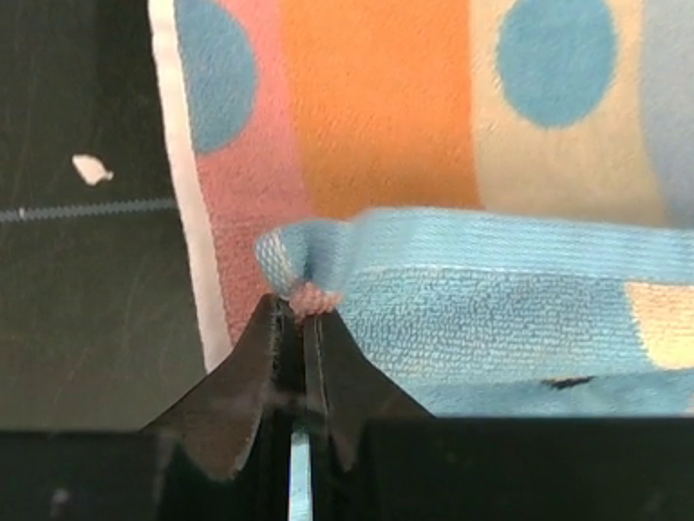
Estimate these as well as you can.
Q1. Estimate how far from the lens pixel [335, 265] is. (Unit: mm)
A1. About 149 mm.

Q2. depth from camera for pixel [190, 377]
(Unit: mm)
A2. About 229 mm.

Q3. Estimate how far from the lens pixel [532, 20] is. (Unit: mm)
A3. About 223 mm.

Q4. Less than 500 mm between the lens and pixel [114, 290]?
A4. Yep.

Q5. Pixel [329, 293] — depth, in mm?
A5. About 147 mm.

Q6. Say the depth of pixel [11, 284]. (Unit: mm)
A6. About 208 mm.

